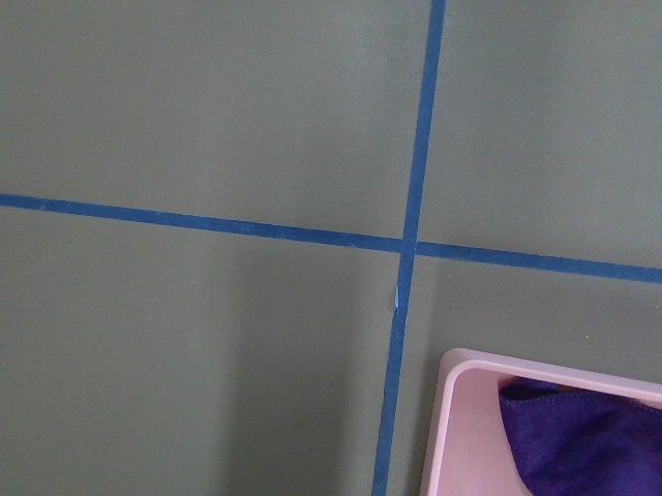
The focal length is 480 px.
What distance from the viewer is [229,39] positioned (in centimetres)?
37.2

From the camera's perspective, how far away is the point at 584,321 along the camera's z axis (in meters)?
0.33

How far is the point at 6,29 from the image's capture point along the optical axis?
0.40 meters

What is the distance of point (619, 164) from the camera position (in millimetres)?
334

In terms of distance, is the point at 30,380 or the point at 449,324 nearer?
the point at 449,324

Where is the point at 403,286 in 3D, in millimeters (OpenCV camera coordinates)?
(52, 29, 347)

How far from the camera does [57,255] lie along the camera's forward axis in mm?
381

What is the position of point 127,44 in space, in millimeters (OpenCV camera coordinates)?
(-164, -161, 382)

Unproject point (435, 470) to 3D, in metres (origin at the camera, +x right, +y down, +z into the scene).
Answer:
(0.052, 0.112, 0.239)

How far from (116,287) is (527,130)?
0.33 metres

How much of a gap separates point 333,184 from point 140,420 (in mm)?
233

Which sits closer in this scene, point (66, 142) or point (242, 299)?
point (242, 299)

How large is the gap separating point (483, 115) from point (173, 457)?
344 millimetres

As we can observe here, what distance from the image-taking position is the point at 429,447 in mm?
319

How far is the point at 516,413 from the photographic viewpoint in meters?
0.32

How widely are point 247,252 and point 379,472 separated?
0.19 meters

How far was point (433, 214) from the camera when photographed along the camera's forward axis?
0.35 metres

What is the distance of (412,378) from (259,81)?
0.823 ft

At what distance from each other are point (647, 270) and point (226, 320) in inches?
11.88

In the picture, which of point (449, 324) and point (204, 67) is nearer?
point (449, 324)

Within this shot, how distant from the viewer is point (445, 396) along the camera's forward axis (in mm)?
241
